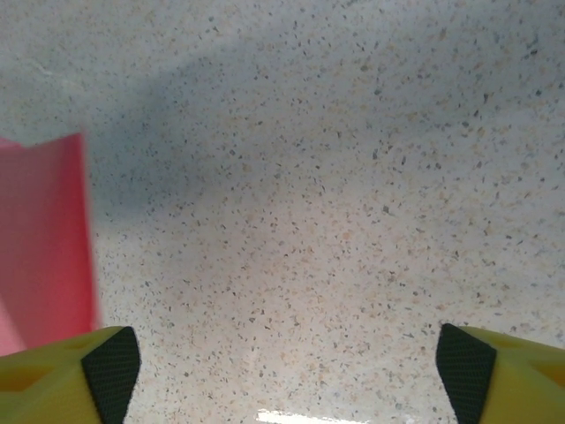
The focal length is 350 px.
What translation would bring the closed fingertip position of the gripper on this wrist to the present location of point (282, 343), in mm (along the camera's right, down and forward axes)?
(-2, 45, 122)

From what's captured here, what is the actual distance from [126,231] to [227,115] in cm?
12.9

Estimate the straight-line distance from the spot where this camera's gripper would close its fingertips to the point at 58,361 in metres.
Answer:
0.053

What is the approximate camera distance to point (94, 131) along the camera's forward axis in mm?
310

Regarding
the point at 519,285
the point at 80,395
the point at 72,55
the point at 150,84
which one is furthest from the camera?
the point at 72,55

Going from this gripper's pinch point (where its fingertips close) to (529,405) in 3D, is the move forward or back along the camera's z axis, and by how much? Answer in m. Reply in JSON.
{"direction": "back", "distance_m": 0.033}

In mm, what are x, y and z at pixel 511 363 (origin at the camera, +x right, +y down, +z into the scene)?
(45, 29, 67)

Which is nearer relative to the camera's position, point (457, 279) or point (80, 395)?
point (80, 395)

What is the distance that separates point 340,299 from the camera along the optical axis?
0.658ft

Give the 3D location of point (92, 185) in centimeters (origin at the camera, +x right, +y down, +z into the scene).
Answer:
(-17.1, -2.7, 30.7)

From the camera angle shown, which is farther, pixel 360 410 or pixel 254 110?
pixel 254 110

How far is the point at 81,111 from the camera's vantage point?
0.320 meters

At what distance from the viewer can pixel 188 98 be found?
0.262 m

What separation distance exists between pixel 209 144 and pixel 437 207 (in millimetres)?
158

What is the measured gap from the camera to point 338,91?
0.209 m

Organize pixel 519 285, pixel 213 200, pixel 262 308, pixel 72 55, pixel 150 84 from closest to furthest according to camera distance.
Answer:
pixel 519 285 → pixel 262 308 → pixel 213 200 → pixel 150 84 → pixel 72 55

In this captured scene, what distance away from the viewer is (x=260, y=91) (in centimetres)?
23.3

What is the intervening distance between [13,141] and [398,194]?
0.403 m

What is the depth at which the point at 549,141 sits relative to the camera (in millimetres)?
160

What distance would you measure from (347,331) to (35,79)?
396 millimetres

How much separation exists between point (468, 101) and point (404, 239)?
7.9 centimetres

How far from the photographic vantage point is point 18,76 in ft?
1.222

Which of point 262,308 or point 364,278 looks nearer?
point 364,278

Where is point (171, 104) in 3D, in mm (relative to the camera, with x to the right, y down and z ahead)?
(-87, -87, 269)

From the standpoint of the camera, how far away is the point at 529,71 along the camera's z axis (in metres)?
0.166

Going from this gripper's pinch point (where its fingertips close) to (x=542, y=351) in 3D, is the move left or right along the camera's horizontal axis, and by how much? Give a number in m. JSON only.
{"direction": "right", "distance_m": 0.054}

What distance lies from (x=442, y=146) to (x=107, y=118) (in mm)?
273
